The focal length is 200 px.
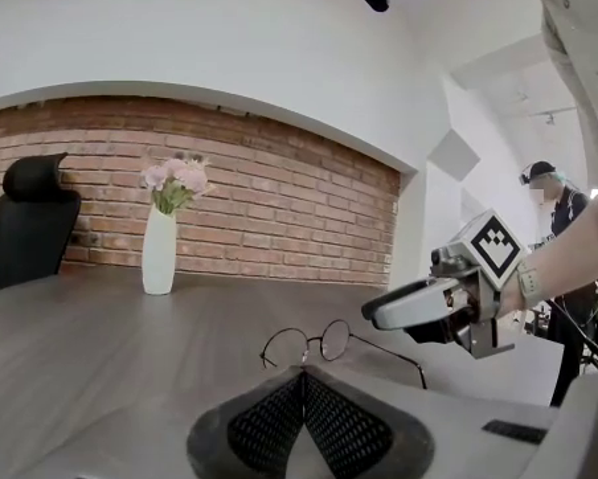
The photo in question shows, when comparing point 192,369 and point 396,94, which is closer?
point 192,369

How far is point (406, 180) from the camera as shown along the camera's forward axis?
1093 millimetres

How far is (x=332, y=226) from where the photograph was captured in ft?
3.18

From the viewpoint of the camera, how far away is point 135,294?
1.195ft

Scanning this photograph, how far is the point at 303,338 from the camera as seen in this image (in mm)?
287

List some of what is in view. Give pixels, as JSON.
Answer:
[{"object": "glasses", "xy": [322, 342]}]

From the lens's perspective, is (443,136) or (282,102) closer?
(282,102)

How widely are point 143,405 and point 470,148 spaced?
5.114ft

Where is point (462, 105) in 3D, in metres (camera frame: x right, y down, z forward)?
(1.005, -0.877, 0.921)

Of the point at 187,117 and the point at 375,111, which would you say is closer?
the point at 187,117

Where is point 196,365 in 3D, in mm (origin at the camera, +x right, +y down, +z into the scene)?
(-113, 134, 176)

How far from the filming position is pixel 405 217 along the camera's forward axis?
1070 millimetres

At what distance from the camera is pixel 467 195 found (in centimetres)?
124.2

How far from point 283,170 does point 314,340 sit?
767 mm

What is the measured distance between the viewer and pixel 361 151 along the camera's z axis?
3.182 feet

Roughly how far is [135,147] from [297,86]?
27.59 inches

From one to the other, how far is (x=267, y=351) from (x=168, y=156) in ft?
2.69

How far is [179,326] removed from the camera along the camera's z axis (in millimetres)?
262
